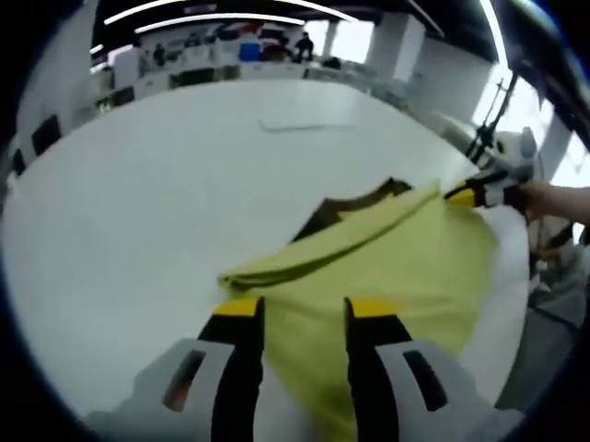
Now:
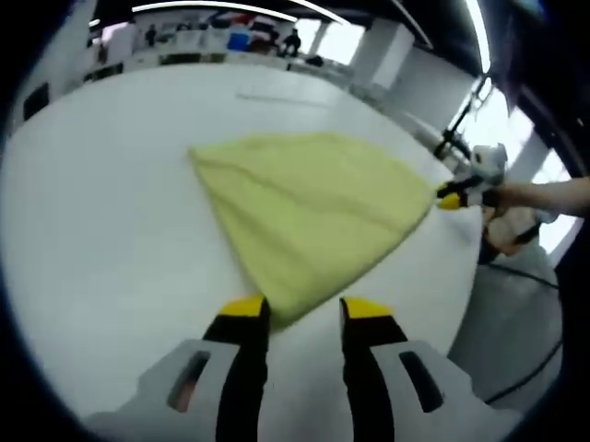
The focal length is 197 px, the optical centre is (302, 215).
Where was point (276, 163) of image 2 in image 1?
[341, 269]
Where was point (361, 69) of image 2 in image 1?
[378, 66]
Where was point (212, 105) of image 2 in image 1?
[233, 152]
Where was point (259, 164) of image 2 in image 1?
[320, 278]
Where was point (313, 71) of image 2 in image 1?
[333, 74]
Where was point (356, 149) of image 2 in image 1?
[420, 202]
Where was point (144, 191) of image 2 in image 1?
[173, 338]
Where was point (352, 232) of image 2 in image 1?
hidden
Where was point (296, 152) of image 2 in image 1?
[361, 236]
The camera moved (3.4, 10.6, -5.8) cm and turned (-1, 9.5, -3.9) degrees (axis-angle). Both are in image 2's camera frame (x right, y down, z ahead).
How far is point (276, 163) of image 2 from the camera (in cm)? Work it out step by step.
In image 1: (341, 269)
Lens distortion: small
Corrected for the turn = (341, 269) rotated by (1, -9.5, 3.9) degrees = (304, 266)
Shift in y = 266 - 163 = 103 px
Pixels from centre = 266 - 215 = 51 px
Depth = (focal length * move down - pixels from centre * move ahead) / shift = (197 * 10.6 - 51 * (-5.8)) / 103 = (2088.2 - (-295.8)) / 103 = 2384 / 103 = 23.1 cm
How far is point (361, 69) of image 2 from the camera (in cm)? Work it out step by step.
In image 1: (378, 66)
Lens distortion: too large to triangulate
Estimated depth ~ 341.0 cm
